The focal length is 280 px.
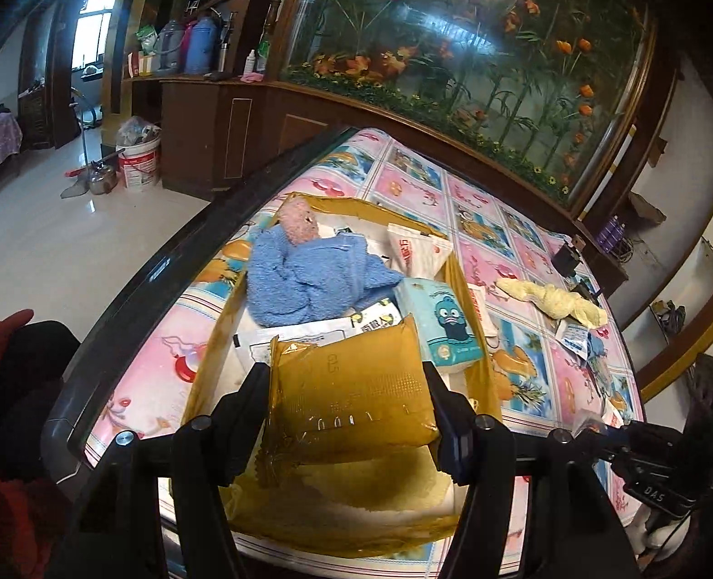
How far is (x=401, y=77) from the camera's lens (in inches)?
41.73

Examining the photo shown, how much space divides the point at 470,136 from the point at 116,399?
1550mm

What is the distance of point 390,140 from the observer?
2.051ft

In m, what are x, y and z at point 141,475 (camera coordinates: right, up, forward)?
(-0.057, -0.050, 0.046)

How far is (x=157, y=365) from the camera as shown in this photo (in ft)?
0.502

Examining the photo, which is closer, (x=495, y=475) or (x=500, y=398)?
(x=495, y=475)

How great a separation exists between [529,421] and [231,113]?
1.603 m

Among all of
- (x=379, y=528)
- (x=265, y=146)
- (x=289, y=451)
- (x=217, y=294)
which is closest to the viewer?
(x=289, y=451)

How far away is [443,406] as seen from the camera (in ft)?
0.271

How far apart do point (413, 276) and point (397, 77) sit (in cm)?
129.9

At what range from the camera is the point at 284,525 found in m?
0.110

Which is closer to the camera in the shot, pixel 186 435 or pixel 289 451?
pixel 186 435

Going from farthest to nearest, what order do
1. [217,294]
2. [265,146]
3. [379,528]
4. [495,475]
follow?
1. [265,146]
2. [217,294]
3. [379,528]
4. [495,475]

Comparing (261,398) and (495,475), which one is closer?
(495,475)

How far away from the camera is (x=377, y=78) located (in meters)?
1.073

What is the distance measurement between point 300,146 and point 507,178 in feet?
3.902

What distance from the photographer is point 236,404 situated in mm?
80

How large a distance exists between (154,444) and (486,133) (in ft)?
5.201

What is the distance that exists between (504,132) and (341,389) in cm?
156.4

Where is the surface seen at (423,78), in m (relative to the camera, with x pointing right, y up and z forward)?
(0.340, 1.018, 1.049)

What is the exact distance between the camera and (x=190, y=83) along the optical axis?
37.56 inches

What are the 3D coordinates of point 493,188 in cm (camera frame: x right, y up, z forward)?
(72.0, 52.4, 127.6)

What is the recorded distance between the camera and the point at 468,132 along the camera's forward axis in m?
1.185
